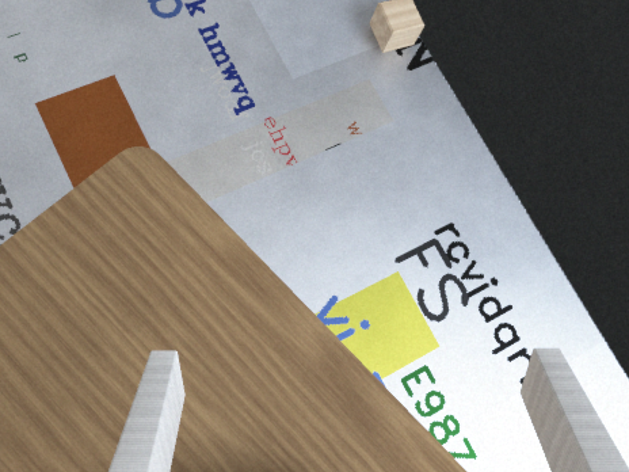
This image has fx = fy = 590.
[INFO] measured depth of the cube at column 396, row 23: 0.28 metres
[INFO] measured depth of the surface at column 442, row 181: 0.29 metres
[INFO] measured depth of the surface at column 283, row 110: 0.28 metres
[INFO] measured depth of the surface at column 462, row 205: 0.28 metres
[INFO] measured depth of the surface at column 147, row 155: 0.26 metres
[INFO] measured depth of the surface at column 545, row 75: 0.55 metres
